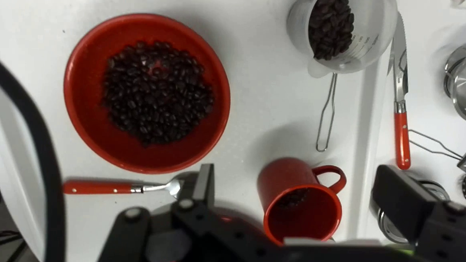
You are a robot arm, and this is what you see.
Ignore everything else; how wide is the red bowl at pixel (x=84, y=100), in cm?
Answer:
about 16 cm
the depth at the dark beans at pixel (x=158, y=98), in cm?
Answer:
about 35 cm
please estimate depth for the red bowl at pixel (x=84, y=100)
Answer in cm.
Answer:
about 31 cm
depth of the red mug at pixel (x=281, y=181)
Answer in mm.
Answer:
about 351 mm
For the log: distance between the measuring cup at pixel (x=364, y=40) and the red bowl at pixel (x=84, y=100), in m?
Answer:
about 0.32 m
